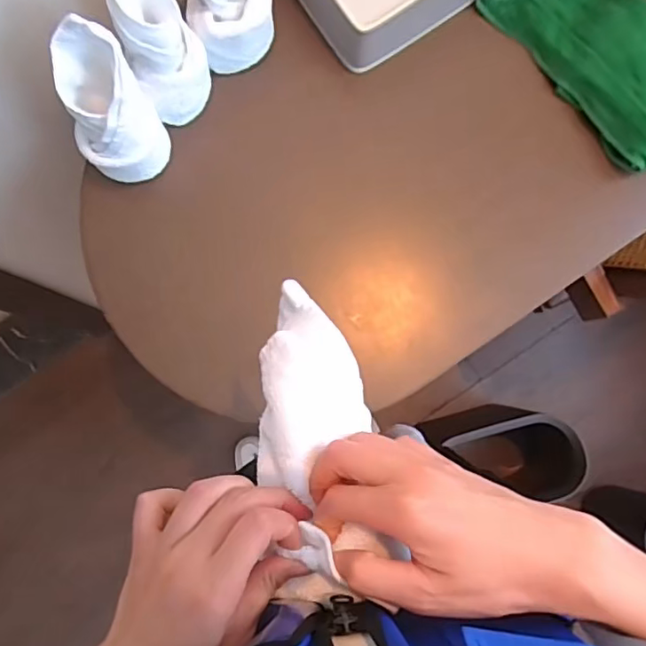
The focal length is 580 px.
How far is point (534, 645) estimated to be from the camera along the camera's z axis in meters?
0.232

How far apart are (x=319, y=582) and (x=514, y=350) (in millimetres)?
1177

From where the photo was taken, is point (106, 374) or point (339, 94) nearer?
point (339, 94)

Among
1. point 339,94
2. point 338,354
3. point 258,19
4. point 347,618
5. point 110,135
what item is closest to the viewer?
point 347,618

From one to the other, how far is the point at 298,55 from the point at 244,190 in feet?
0.502

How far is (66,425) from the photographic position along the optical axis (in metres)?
1.477

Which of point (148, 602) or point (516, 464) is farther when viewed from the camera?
point (516, 464)

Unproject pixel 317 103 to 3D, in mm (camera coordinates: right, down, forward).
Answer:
(-7, -237, 648)

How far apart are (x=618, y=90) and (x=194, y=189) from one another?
0.443m

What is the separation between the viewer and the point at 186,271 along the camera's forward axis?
62.9cm

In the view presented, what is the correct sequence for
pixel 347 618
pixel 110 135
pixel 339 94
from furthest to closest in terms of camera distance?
pixel 339 94
pixel 110 135
pixel 347 618

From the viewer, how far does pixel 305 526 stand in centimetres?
29.8

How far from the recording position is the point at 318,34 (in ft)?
2.103

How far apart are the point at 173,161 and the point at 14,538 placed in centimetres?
135.8

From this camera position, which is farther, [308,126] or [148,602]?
[308,126]

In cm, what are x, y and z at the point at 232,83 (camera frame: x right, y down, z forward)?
(-9.9, -25.6, 64.1)

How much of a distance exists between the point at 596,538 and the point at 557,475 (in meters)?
1.180

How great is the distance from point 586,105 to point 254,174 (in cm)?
35.0

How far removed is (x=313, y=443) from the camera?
0.309m

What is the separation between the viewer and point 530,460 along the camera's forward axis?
1365 mm

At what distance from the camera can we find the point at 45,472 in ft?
4.959

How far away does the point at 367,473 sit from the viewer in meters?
0.287

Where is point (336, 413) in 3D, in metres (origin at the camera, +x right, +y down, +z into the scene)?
(0.007, 0.050, 0.315)
